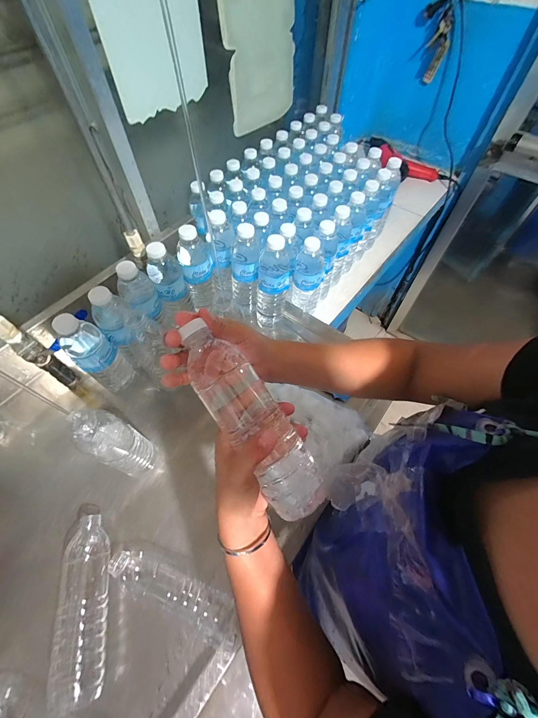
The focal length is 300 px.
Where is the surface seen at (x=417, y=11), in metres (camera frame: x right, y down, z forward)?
(0.416, -0.970, 0.826)

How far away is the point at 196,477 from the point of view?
1.845 feet

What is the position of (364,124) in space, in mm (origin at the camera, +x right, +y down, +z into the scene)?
(348, -851, 1073)

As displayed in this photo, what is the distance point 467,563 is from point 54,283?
787mm

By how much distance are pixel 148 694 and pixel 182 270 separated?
2.097 ft

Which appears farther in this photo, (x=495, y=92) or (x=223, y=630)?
(x=495, y=92)

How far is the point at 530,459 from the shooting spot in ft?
0.697

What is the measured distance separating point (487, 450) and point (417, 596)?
0.394 feet

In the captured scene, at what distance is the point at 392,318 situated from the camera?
66.91 inches

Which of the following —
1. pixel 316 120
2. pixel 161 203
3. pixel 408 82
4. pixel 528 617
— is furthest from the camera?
pixel 408 82

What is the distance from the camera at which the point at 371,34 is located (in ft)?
2.818

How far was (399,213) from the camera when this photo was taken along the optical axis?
0.972 meters

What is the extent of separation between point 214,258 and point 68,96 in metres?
0.339

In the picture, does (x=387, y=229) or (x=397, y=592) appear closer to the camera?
(x=397, y=592)

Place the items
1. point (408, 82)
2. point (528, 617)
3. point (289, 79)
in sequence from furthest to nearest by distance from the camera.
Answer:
point (408, 82)
point (289, 79)
point (528, 617)

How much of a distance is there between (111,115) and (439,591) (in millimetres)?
757

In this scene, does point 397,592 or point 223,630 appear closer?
point 397,592

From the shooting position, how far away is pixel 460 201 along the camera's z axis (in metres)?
1.106

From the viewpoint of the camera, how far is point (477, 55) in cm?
84.8

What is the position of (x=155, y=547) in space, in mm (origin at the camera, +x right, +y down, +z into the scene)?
(-180, 297, 466)

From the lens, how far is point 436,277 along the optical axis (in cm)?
211.4

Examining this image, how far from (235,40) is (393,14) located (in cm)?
56.8

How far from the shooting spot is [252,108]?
0.731 metres
